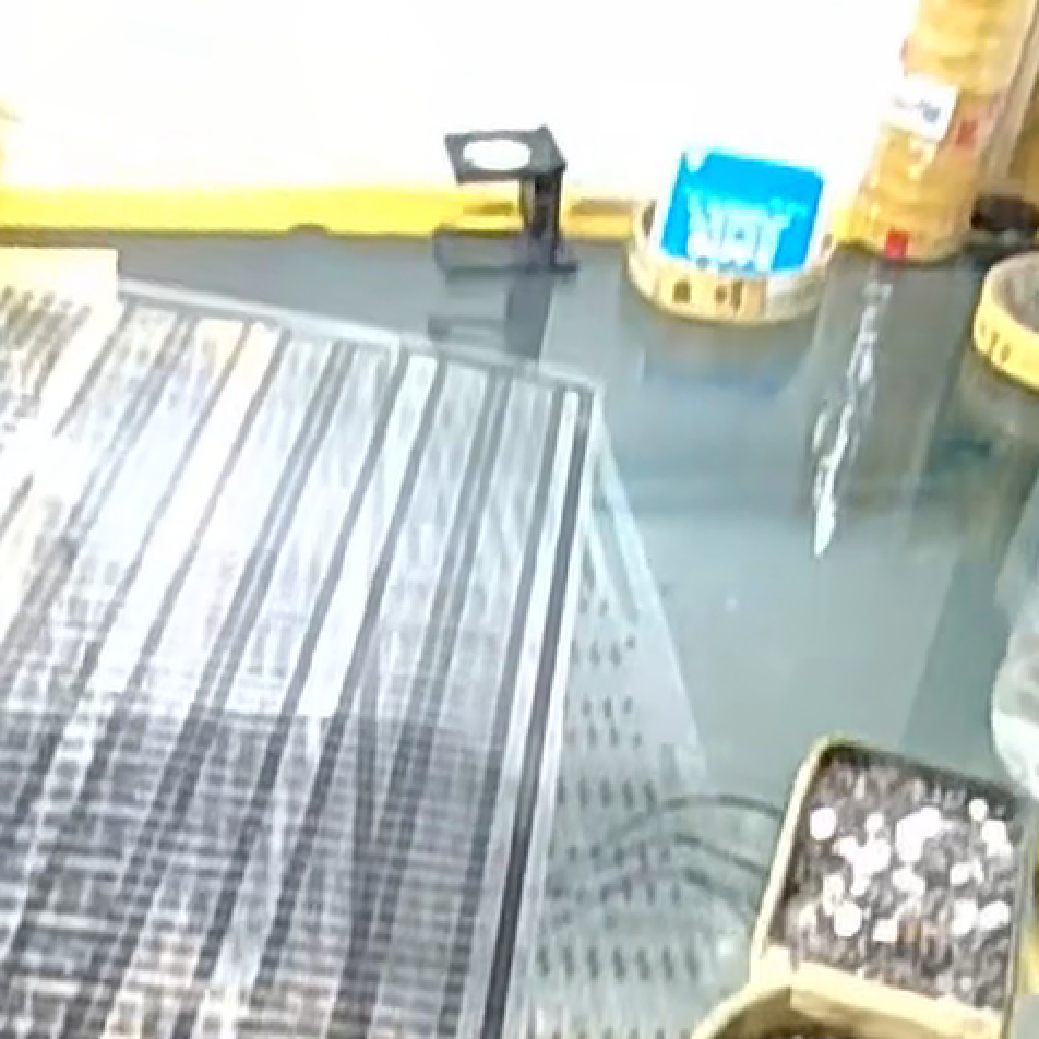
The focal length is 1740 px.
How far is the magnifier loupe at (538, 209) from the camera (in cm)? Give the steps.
Endpoints: (505, 128), (505, 275)
True size ~ 6.0 cm
Apparent size = 275 - 128 = 147 px
Distance from the camera = focal length * true size / apparent size = 1740 * 6.0 / 147 = 71.0 cm
